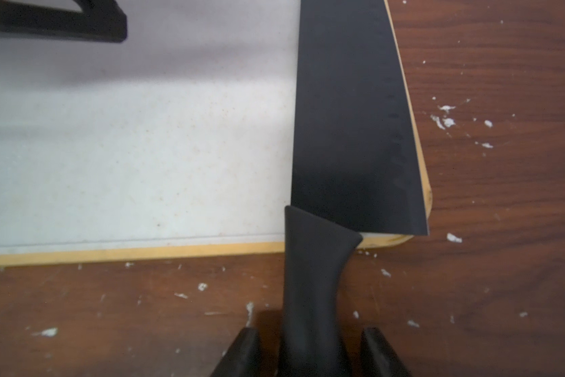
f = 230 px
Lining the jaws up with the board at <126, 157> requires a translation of 0.097 m to the left and 0.052 m up.
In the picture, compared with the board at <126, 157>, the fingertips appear lower.
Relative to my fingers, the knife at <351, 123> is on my right.
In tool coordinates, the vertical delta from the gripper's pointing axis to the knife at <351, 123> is 0.067 m up.
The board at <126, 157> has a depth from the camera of 0.127 m.
